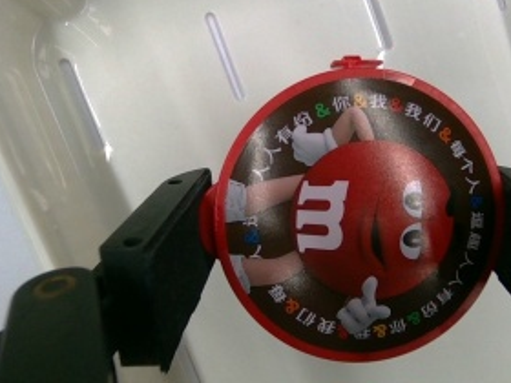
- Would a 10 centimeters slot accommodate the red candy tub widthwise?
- Yep.
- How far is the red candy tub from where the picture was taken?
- Around 7.5 centimeters.
